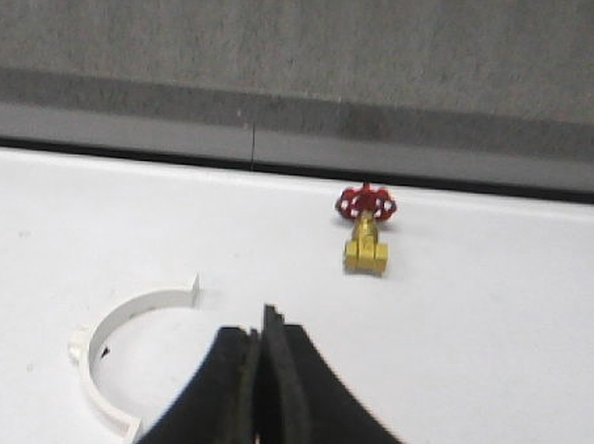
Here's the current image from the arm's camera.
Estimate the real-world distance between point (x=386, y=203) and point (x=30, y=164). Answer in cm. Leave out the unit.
34.0
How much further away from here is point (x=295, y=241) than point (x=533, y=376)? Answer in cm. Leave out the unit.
8.4
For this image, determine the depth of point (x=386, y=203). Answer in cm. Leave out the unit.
57.4
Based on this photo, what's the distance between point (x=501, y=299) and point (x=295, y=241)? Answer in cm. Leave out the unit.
17.4
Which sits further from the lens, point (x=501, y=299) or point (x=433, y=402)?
point (x=501, y=299)
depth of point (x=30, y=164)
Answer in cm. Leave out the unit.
61.0
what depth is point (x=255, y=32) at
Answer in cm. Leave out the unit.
54.1
